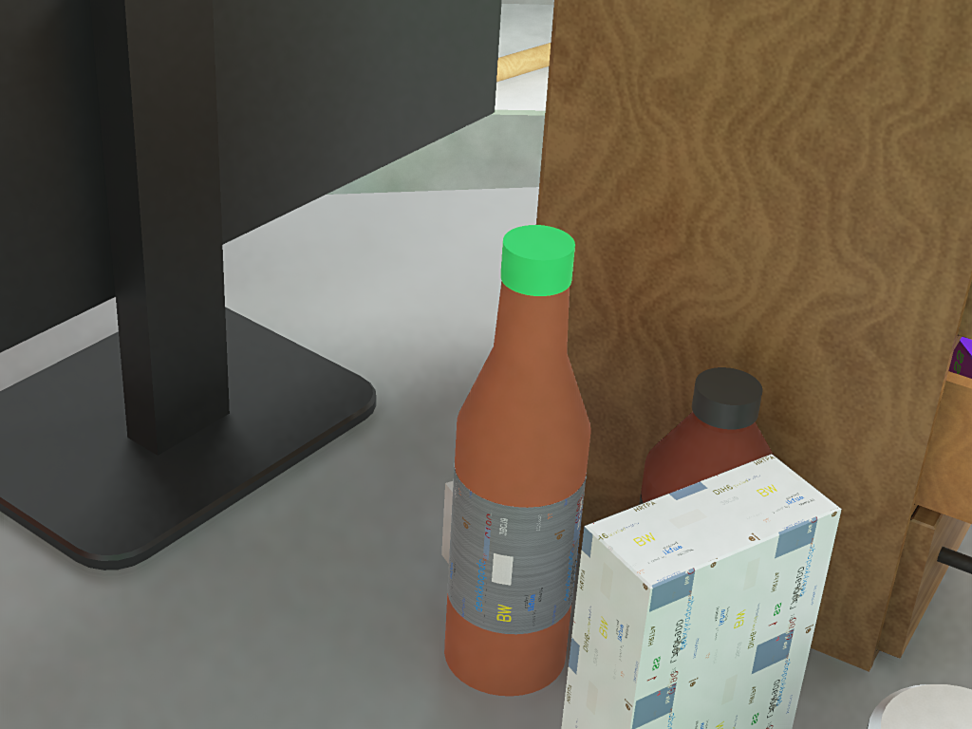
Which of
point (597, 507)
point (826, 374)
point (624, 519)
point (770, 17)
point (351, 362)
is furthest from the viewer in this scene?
point (351, 362)

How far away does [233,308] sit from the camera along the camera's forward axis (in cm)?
104.4

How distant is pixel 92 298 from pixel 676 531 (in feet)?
1.273

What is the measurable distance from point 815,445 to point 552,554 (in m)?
0.135

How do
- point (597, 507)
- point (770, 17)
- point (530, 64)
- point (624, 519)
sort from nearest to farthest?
point (624, 519) → point (770, 17) → point (597, 507) → point (530, 64)

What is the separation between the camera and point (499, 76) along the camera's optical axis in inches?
68.65

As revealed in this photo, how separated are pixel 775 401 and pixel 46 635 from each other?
370 millimetres

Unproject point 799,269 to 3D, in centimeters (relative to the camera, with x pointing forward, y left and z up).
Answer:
(70.9, -13.9, 4.2)

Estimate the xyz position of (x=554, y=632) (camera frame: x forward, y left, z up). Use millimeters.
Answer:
(755, -32, -126)

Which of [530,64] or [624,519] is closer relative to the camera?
[624,519]

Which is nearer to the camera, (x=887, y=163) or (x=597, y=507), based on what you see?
(x=887, y=163)

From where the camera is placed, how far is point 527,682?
76.3cm

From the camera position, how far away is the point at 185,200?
83.1cm

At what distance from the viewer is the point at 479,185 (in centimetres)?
209.4

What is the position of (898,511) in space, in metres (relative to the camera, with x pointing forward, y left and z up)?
(0.741, -0.191, -0.068)

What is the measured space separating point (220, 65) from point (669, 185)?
0.270m

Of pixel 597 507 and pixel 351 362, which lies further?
pixel 351 362

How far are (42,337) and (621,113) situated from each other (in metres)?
0.452

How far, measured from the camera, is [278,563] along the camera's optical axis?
83.7 centimetres

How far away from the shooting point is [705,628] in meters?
0.594

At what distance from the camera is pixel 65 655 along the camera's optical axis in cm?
77.3

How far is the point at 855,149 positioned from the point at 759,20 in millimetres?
67

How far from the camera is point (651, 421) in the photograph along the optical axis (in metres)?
0.791
